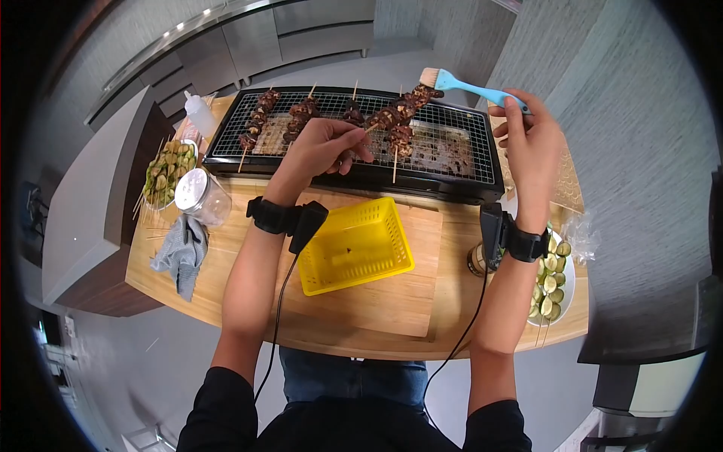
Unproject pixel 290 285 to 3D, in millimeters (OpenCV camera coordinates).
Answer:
(-134, 101, 352)

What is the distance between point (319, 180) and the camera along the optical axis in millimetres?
423

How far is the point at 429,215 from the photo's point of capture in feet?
1.332

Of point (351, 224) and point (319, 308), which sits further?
point (351, 224)

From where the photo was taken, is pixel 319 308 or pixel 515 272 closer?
pixel 515 272

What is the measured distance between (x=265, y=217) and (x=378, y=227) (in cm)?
19.1

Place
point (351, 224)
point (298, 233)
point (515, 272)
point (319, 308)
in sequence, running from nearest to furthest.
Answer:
point (515, 272) < point (298, 233) < point (319, 308) < point (351, 224)

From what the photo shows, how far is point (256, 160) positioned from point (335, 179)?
0.157m

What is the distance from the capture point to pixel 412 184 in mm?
435

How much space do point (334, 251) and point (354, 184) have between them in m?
0.134

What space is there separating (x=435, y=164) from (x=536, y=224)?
279mm

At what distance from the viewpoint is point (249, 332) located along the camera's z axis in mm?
266

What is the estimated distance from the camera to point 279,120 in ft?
1.569

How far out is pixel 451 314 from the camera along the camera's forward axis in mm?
358

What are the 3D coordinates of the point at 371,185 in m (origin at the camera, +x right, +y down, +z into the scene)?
(-0.003, -0.072, 0.432)

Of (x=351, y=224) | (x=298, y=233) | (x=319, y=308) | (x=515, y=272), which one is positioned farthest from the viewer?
(x=351, y=224)

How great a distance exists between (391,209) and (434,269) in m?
0.125

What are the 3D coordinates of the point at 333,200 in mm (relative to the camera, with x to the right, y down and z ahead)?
(-70, -40, 406)

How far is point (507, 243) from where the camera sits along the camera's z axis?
242 millimetres

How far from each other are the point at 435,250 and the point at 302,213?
22.7 cm

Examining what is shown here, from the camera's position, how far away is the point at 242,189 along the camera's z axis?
16.68 inches

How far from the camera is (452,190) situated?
1.441ft
